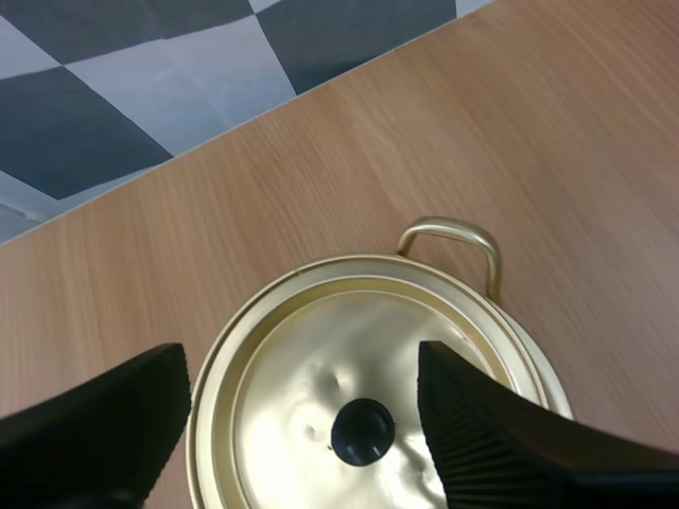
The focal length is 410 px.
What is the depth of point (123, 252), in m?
0.353
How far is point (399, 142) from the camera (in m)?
0.329
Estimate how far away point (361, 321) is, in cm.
22.0
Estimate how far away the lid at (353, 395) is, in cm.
20.6
